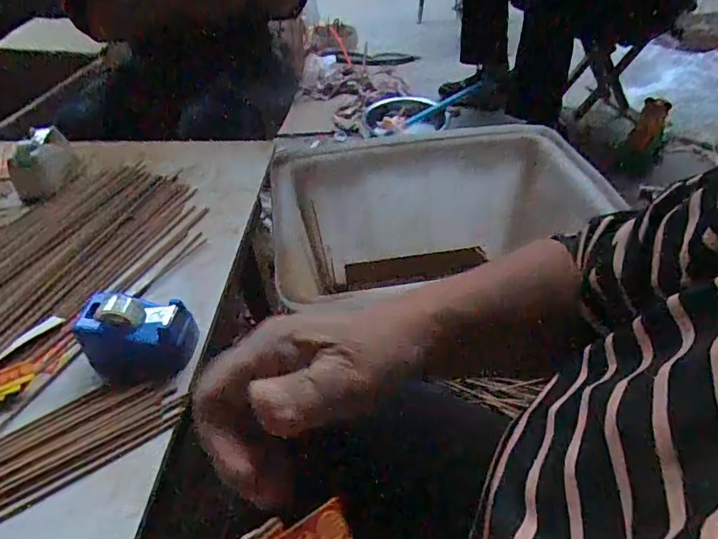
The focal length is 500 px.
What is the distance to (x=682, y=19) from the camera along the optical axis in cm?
179.2

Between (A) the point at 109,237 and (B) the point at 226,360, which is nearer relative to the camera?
(B) the point at 226,360

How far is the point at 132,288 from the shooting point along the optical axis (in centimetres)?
56.7

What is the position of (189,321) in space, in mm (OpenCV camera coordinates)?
(-163, 50, 479)

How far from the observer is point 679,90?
160.0 centimetres

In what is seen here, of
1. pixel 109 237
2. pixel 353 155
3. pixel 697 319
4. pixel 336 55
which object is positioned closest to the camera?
pixel 697 319

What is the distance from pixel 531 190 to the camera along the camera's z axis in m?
1.08

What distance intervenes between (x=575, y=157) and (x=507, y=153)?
0.527 ft

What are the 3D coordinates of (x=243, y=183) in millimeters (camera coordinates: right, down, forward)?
(-175, -130, 753)

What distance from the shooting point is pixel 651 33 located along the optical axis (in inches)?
67.34

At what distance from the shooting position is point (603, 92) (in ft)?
5.14

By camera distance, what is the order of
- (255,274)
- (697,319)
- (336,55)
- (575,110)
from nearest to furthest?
(697,319), (255,274), (575,110), (336,55)

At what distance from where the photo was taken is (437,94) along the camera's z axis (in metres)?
1.57

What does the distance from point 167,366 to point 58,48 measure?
1017 millimetres

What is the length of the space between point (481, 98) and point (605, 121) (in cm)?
41.6

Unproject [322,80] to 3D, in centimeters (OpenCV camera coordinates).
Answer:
(-13.6, -69.5, 184.3)

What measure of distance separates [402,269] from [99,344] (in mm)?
731

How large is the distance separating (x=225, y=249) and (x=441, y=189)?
0.55 m

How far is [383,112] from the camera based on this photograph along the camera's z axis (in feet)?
4.97

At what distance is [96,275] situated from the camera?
22.62 inches

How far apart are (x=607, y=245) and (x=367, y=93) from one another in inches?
60.35

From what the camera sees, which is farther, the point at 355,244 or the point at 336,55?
the point at 336,55

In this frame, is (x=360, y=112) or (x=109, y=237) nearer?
(x=109, y=237)
